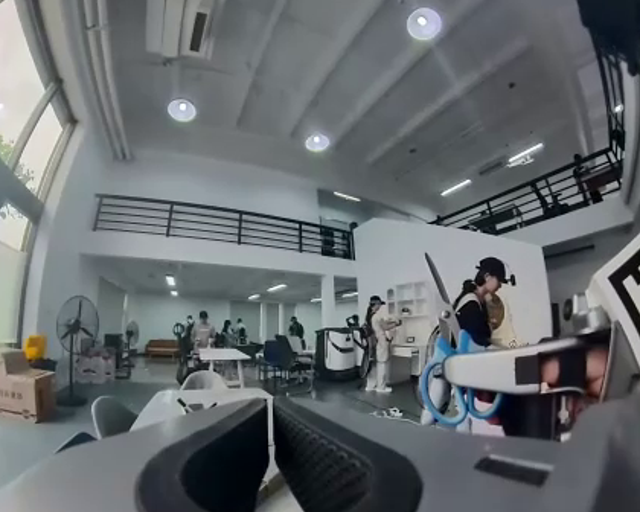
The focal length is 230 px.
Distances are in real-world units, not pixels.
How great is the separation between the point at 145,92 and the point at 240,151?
95.28 inches

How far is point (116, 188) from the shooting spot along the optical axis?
337.0cm

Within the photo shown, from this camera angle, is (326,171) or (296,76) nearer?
(296,76)

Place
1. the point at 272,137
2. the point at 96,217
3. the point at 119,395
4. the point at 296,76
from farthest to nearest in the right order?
the point at 272,137 → the point at 296,76 → the point at 96,217 → the point at 119,395

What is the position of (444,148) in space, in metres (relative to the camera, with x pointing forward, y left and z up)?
(6.031, -3.486, 2.949)

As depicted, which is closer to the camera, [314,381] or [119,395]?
[119,395]

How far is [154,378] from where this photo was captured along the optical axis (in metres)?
3.32

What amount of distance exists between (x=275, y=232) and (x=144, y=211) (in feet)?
8.93

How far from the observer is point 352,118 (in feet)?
16.34

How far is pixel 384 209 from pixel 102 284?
26.475ft

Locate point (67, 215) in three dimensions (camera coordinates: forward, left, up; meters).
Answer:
(2.192, 3.720, 0.753)

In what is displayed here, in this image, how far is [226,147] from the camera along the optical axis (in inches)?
186.87

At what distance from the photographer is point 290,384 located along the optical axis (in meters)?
3.70

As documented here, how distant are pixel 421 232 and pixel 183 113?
4.80 metres

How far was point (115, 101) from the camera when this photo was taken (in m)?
2.42

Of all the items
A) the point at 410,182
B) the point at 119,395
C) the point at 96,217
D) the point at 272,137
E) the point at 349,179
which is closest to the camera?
the point at 119,395

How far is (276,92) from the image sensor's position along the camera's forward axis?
168.00 inches

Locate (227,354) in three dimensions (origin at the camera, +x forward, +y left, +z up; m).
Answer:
(2.559, 1.126, -1.243)

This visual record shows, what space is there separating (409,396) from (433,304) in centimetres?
158.7

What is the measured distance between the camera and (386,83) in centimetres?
417.9

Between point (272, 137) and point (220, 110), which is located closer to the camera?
point (220, 110)

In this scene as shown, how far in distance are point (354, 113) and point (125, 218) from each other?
208.24 inches

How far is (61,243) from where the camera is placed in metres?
2.06
